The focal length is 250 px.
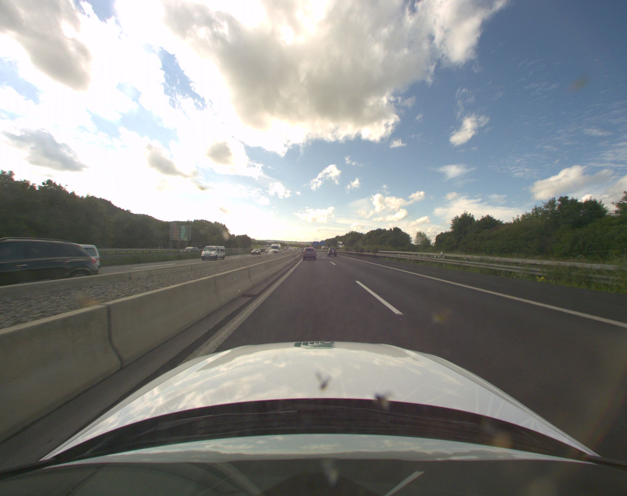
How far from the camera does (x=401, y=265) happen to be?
20.5 metres

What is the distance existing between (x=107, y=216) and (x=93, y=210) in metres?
3.08

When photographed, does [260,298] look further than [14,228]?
No

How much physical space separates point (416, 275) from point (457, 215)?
58448 mm

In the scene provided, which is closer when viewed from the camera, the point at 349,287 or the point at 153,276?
the point at 153,276

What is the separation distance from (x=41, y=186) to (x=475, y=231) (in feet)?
276

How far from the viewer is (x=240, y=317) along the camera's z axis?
5.65 metres

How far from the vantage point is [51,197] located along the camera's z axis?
4253 centimetres

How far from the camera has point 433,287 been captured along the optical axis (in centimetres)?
946

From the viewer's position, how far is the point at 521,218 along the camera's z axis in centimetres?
5505

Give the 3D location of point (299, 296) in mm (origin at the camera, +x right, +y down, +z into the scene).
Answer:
(-464, 1544, 8041)

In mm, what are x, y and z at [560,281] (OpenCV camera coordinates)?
(9806, 1321, 9981)

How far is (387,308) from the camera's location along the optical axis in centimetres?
626

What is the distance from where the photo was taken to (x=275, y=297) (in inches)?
311

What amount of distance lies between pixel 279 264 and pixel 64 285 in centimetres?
1444

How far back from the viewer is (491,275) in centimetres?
1276

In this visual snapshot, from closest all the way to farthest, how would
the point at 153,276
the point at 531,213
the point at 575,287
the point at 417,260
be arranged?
the point at 153,276
the point at 575,287
the point at 417,260
the point at 531,213

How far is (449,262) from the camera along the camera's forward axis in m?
19.4

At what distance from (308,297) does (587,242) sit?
45317 mm

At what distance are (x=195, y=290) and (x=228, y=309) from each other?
1.17 metres

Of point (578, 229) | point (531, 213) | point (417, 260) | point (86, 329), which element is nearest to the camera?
point (86, 329)

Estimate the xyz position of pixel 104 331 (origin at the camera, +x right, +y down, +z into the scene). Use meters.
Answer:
(-2.70, 1.06, 3.18)

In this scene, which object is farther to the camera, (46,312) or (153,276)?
(153,276)
